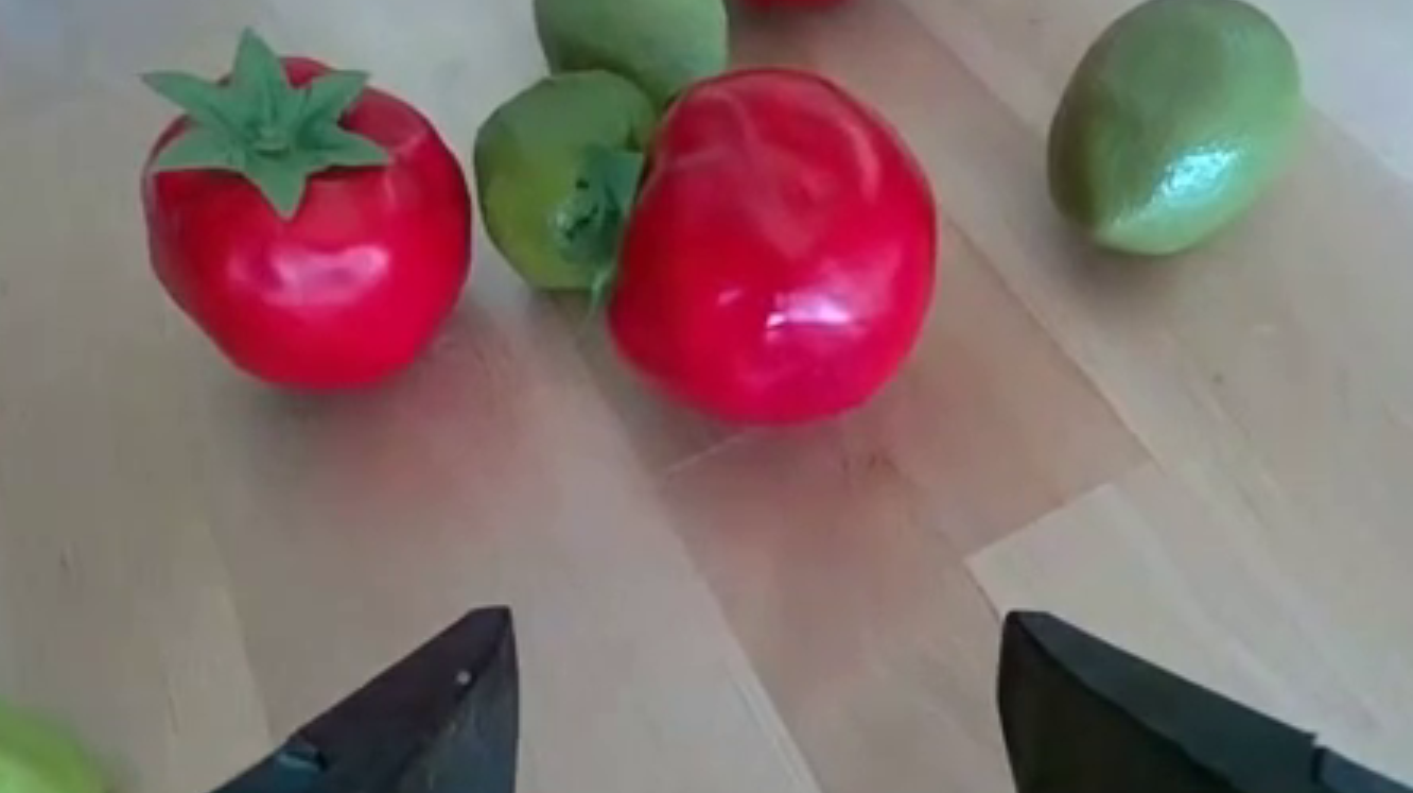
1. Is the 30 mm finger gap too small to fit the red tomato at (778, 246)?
yep
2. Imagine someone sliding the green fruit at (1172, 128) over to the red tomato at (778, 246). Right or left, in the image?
left
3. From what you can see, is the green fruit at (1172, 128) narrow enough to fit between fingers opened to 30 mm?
nope
